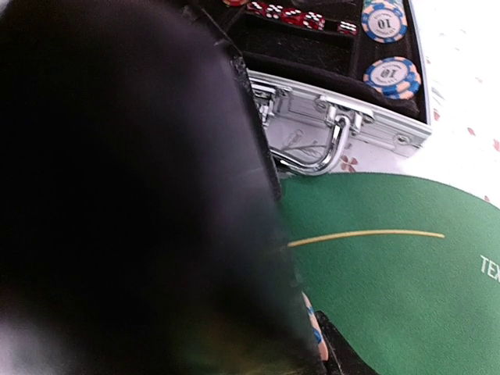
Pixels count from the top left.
For alignment with the case near (x=315, y=101), the direction of travel is right.
The approach depth from the fingertips to the case near (x=315, y=101) is about 8cm.
In the gripper frame, the vertical correction needed to align with the case near (x=315, y=101) is 7cm up.
